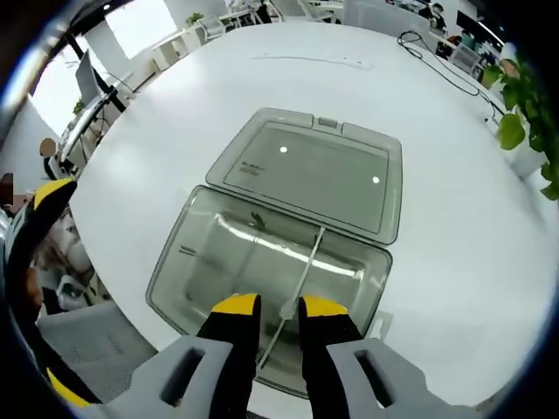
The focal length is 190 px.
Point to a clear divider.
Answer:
(306, 266)

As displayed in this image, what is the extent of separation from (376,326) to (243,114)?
284mm

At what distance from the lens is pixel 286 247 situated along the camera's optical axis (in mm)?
158

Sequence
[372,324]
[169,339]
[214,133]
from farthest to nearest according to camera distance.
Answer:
1. [214,133]
2. [169,339]
3. [372,324]

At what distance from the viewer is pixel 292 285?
14.5cm

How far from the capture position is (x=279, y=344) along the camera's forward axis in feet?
0.416

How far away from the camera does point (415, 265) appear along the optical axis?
133 millimetres

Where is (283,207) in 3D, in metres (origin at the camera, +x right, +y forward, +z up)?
(0.002, 0.133, 0.005)

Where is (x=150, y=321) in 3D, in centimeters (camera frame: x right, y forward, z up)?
(-14.9, 14.6, -12.5)

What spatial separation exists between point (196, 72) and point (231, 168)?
1.448 ft

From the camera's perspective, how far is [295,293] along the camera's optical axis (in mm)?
142

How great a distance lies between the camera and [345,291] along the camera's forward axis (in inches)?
5.37

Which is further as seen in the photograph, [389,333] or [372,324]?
[389,333]

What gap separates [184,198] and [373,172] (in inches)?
7.95

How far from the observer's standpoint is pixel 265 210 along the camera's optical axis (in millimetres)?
139

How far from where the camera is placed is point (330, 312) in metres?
0.084

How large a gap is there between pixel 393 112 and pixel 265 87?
209mm
